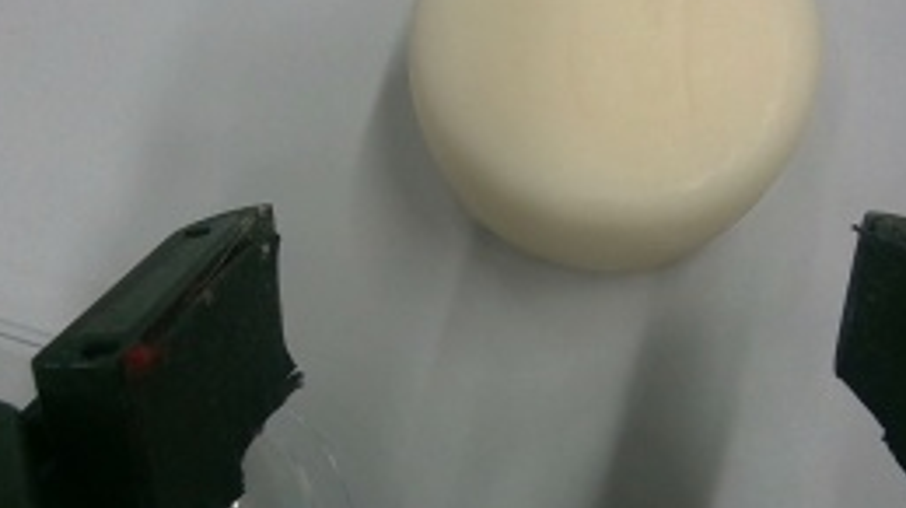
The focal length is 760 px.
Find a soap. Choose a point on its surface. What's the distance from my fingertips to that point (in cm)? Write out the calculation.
Where the fingertips would meet: at (558, 282), depth ~ 11.4 cm
Soap: at (617, 57), depth ~ 11.3 cm
Forward = object depth - fingertip depth = 11.3 - 11.4 = -0.1 cm
Right of the fingertips ~ 0.9 cm
Down from the fingertips ~ -3.3 cm
Total distance = sqrt(forward**2 + right**2 + down**2) = sqrt((-0.1)**2 + 0.9**2 + (-3.3)**2) = 3.4 cm
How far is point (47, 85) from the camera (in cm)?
15.9
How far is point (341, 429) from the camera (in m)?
0.141
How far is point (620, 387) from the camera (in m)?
0.139
